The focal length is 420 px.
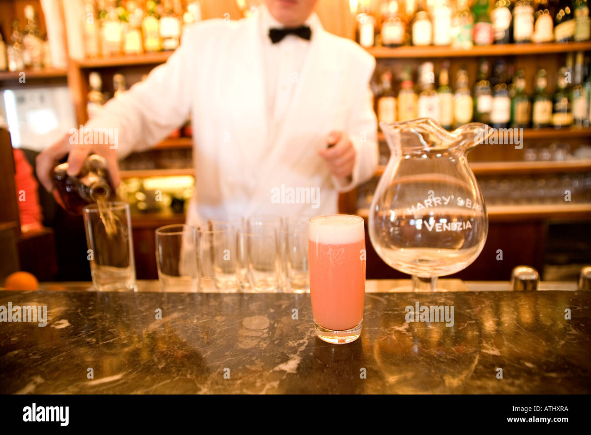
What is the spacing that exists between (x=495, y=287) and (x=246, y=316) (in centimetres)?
91

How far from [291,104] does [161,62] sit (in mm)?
1335

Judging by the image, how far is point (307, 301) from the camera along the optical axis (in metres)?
0.83

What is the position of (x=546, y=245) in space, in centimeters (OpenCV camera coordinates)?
(162, 18, 271)

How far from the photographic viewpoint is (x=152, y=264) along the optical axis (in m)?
2.87

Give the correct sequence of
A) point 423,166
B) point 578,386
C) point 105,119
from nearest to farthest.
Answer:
point 578,386 < point 423,166 < point 105,119

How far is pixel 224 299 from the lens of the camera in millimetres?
830

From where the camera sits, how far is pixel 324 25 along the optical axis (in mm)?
2498

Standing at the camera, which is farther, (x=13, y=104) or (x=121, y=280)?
(x=13, y=104)

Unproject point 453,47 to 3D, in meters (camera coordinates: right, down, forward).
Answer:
(0.96, -1.03, 2.54)

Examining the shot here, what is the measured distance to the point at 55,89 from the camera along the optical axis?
292 centimetres

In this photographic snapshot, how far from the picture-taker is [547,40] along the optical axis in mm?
2543

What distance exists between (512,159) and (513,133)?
0.27 meters

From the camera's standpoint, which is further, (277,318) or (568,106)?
(568,106)

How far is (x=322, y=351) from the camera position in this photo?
24.5 inches

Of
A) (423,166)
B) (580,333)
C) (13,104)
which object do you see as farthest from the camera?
(13,104)

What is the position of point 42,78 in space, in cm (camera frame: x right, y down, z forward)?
(-174, -96, 290)

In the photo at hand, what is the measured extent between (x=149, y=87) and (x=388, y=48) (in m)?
1.49

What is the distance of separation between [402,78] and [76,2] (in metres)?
2.08

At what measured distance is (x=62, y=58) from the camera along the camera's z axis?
2613 mm

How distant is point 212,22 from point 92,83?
1.24 metres

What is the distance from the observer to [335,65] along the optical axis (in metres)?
1.83

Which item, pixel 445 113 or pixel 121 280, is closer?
pixel 121 280
